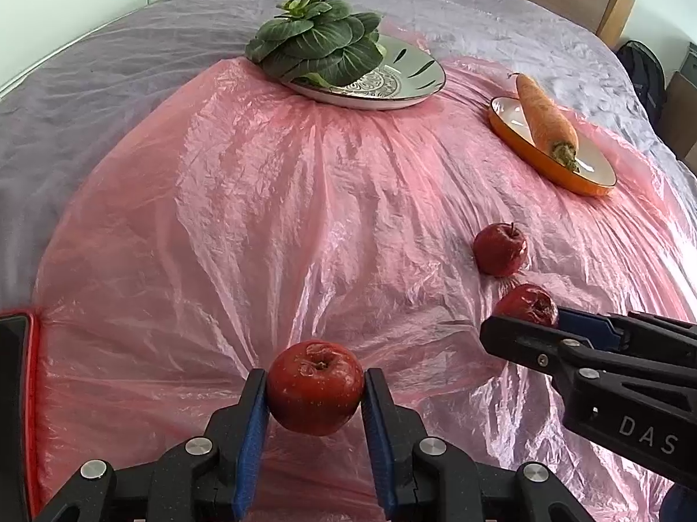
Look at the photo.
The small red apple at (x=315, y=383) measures 0.029 metres across.
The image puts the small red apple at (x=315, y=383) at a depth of 0.100 metres.
